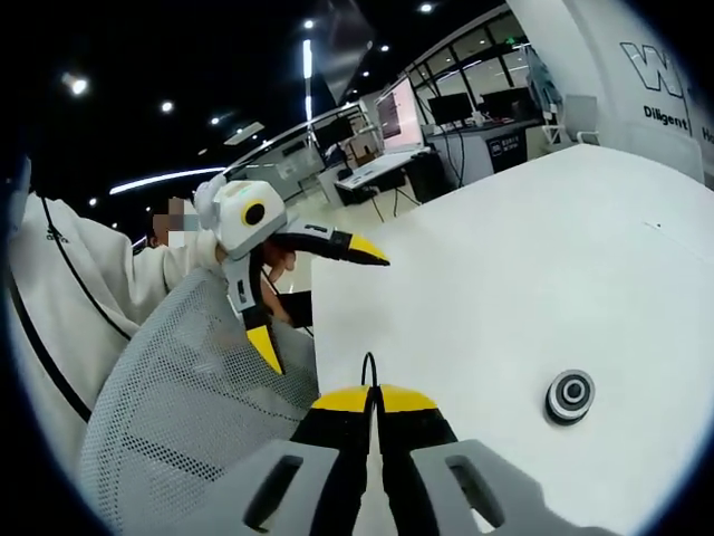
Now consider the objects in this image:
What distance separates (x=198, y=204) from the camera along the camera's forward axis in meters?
0.177

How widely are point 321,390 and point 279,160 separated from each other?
583.7 cm

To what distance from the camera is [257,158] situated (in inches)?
188.02

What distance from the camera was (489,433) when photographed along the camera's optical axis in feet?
0.440

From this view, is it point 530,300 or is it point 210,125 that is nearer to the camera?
point 530,300

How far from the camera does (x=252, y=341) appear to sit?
0.187 m

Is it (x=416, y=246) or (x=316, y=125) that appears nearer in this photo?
(x=416, y=246)

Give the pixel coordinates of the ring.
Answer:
[368, 366]

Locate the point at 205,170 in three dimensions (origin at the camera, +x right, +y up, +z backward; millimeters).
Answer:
(-3696, 2371, -4071)

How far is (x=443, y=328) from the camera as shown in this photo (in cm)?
24.4

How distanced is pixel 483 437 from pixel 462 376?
0.063m

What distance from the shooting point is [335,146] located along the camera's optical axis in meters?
3.433

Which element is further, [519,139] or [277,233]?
[519,139]

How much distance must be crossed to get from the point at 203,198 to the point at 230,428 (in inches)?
8.36

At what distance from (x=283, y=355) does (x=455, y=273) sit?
0.251 metres

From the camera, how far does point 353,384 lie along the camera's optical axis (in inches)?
9.07

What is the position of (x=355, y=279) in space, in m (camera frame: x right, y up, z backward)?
(-0.021, -0.009, -0.404)

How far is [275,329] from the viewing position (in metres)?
0.287
